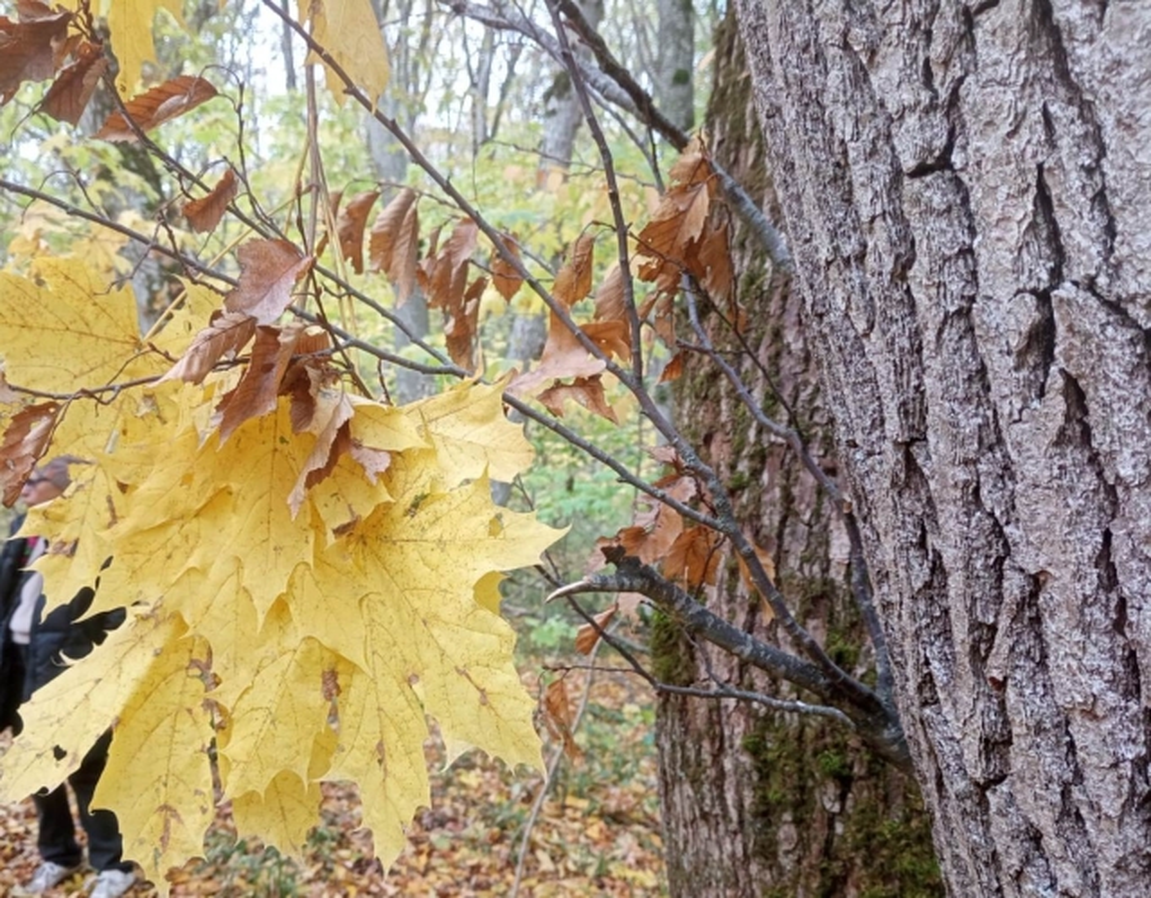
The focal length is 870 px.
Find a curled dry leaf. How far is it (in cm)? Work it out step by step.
Position in the image: (326, 440)
Opposite edges: (294, 517), (340, 389)
Size in pixels = sqrt((340 - 294)^2 + (517 - 389)^2) = 136 px
True size ≈ 6.7 cm
Depth = focal length * true size / size in pixels = 870 * 6.7 / 136 = 42.9 cm
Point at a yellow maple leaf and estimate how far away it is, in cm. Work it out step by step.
Position in the image: (472, 434)
Opposite edges: (418, 402), (526, 468)
Size in pixels = sqrt((526 - 418)^2 + (468 - 402)^2) = 127 px
True size ≈ 6.8 cm
Depth = focal length * true size / size in pixels = 870 * 6.8 / 127 = 46.6 cm
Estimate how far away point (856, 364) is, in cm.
45.0
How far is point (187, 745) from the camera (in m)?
0.50
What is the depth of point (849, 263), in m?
0.44
